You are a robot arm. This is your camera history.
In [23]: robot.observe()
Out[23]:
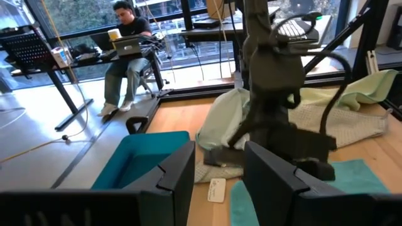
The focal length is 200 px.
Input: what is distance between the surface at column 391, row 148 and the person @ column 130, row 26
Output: 9.0 ft
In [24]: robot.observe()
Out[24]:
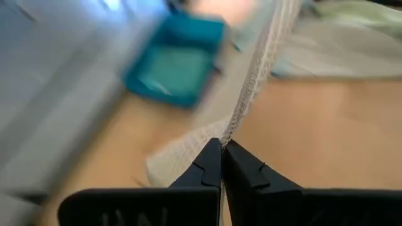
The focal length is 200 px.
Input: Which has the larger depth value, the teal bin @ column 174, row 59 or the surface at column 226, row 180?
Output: The teal bin @ column 174, row 59
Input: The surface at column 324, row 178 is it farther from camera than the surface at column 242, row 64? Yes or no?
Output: No
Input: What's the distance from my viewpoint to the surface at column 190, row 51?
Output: 1.7 ft
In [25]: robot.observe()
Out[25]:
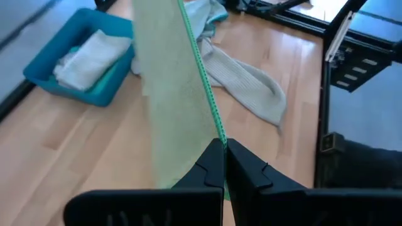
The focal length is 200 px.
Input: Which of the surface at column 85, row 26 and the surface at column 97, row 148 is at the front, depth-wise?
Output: The surface at column 97, row 148
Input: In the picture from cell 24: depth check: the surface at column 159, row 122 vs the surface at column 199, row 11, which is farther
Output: The surface at column 199, row 11
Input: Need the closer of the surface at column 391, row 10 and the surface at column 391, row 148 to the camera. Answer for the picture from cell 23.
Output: The surface at column 391, row 148
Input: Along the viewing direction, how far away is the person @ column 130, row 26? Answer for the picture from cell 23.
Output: 8.3 ft
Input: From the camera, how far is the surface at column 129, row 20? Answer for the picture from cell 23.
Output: 8.6 ft
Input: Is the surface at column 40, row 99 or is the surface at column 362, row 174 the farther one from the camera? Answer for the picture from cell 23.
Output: The surface at column 40, row 99
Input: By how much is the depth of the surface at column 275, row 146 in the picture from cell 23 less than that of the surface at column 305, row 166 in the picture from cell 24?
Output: 0.4 ft
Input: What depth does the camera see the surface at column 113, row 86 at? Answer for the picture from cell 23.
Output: 8.5 ft
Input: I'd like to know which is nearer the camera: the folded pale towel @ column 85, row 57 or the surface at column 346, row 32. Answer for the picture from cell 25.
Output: The folded pale towel @ column 85, row 57
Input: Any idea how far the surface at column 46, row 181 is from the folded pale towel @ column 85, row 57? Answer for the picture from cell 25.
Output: 1.0 ft
